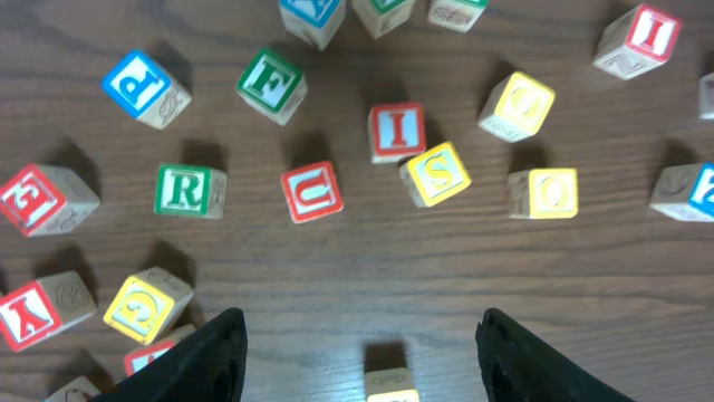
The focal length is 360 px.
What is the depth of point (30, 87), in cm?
23.1
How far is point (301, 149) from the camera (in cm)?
24.0
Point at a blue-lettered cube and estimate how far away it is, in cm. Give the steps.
Position in the image: (683, 194)
Edges: (682, 165), (682, 220)
Size in the image = 220 - 165 = 55 px
Actual size ≈ 3.8 cm
Depth = focal length · actual size / size in the image = 360 · 3.8 / 55 = 24.9 cm
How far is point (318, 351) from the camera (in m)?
0.239
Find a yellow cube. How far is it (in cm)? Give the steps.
Position in the image: (435, 174)
Edges: (424, 155), (446, 198)
Size in the image = √((446 - 424)² + (198 - 155)²) = 48 px
Actual size ≈ 2.9 cm
Depth = focal length · actual size / size in the image = 360 · 2.9 / 48 = 21.8 cm
